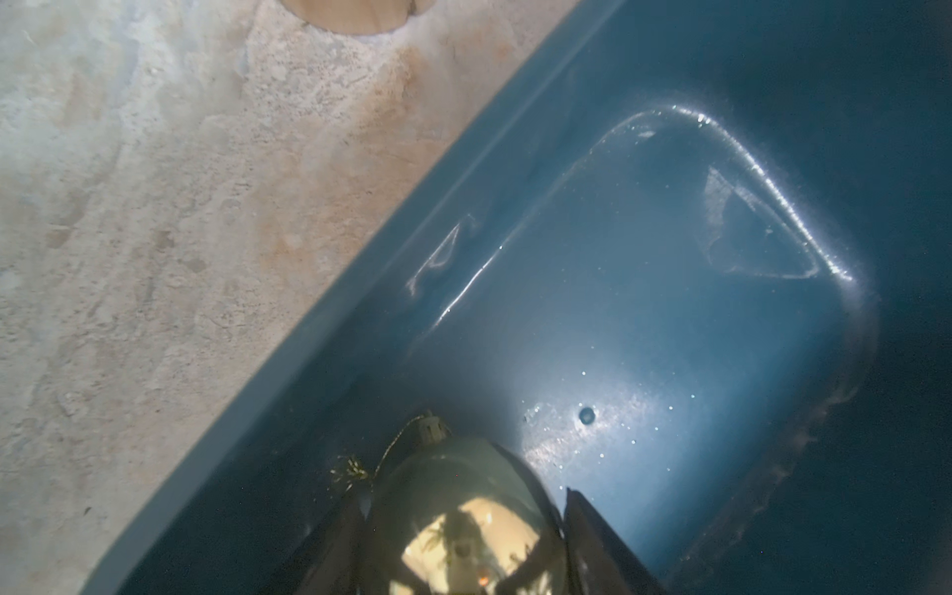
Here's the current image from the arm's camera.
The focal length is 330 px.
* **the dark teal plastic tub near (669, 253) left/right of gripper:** Right
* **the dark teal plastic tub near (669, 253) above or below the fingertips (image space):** Above
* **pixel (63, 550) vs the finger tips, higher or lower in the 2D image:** Lower
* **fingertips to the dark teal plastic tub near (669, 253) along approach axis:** 5.6 centimeters
